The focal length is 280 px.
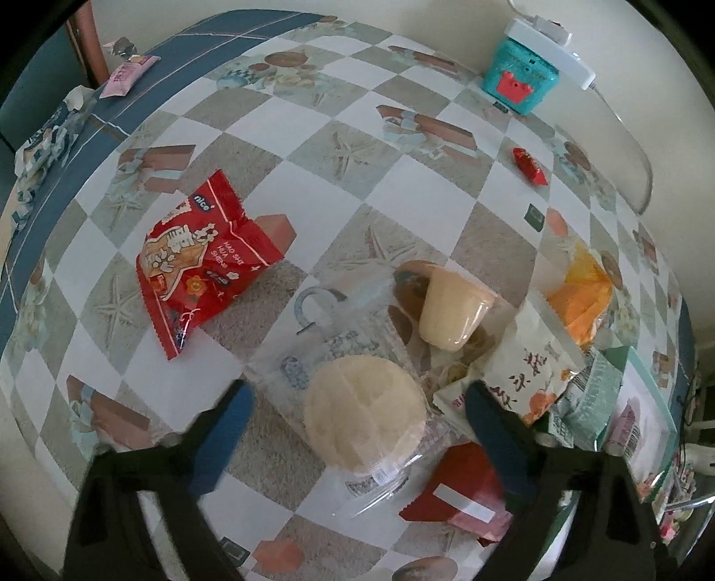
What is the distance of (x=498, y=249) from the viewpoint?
0.584ft

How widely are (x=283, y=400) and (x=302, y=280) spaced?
0.067m

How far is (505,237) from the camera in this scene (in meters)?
0.182

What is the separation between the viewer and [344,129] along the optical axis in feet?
0.604

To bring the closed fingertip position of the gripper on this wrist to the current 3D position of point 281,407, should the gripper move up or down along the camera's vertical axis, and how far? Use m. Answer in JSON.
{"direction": "down", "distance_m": 0.019}

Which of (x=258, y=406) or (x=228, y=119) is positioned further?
(x=228, y=119)

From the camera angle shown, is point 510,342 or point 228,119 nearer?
point 510,342

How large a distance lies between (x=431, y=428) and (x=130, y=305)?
0.666 ft

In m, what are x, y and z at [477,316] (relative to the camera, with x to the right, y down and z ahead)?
(0.062, 0.005, 0.131)

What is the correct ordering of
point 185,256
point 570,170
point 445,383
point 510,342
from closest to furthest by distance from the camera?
1. point 185,256
2. point 510,342
3. point 445,383
4. point 570,170

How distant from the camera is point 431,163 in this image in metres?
0.187

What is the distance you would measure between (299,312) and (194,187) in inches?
4.80

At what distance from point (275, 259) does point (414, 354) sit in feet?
0.299

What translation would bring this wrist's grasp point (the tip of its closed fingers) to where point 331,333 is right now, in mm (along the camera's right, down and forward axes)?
(-13, -20, 18)

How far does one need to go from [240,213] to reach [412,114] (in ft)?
0.607

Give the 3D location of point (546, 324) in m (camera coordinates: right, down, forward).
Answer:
(0.109, 0.010, 0.130)

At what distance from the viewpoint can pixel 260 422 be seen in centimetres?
13.2

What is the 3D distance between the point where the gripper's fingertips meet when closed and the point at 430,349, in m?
0.050

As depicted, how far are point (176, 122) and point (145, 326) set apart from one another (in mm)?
188

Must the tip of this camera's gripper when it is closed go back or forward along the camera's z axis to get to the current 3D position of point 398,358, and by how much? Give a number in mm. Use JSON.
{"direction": "forward", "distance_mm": 20}

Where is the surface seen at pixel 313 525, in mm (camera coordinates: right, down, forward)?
(-25, 127, 121)

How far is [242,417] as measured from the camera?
9.2 centimetres

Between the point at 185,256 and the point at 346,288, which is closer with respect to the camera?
the point at 185,256

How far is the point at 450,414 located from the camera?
0.138 m

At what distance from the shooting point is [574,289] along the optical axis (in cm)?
13.7

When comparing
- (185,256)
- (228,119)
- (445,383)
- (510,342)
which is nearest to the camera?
(185,256)

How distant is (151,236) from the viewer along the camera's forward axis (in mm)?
105
